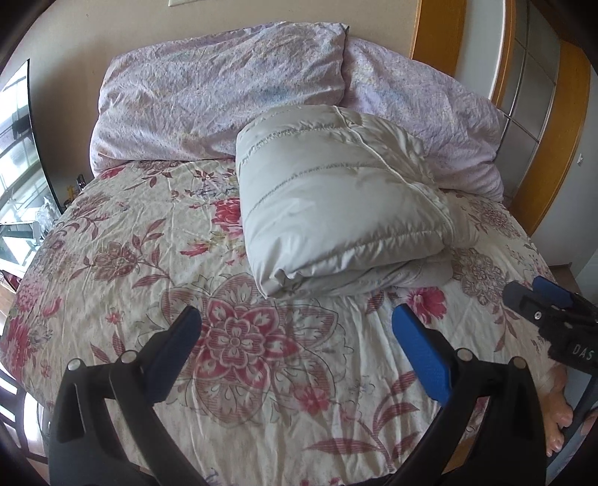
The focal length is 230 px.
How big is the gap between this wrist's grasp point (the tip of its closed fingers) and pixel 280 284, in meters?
0.06

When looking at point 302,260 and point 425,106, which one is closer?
point 302,260

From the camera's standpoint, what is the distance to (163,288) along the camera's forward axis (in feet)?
0.73

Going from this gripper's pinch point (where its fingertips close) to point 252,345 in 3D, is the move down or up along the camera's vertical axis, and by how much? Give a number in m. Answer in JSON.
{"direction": "down", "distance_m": 0.059}

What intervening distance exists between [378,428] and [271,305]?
6.30 inches

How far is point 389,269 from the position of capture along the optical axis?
0.719 ft

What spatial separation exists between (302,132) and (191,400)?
294 mm

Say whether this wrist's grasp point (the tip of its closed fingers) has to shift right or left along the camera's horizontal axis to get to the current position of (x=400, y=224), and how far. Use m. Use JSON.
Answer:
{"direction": "right", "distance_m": 0.086}

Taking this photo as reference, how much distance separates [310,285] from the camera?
19.6cm

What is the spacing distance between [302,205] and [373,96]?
1.296 feet

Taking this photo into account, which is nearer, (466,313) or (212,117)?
(466,313)

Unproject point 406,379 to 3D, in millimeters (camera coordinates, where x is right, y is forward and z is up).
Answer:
(106, 173, -131)

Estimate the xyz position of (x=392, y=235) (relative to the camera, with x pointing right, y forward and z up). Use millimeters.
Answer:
(77, 174, 7)

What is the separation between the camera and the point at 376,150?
22.9 cm

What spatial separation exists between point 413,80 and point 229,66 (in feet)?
1.36

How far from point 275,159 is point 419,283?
21.3 cm

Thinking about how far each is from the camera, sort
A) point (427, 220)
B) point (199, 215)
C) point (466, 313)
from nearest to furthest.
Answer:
point (427, 220) → point (466, 313) → point (199, 215)

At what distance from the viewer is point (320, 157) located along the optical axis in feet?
0.70

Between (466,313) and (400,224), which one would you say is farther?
(466,313)

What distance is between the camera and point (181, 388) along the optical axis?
0.494 ft

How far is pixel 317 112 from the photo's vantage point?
10.39 inches

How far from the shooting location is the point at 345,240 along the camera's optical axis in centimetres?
16.8

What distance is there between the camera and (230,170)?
1.341 ft

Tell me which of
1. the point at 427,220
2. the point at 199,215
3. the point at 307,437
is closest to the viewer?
the point at 307,437

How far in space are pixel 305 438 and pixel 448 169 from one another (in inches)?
23.32

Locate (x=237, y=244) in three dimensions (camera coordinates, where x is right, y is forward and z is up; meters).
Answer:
(-0.075, 0.280, -0.002)

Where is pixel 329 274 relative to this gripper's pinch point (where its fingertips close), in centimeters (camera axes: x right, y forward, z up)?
(2.8, 6.4, 0.8)
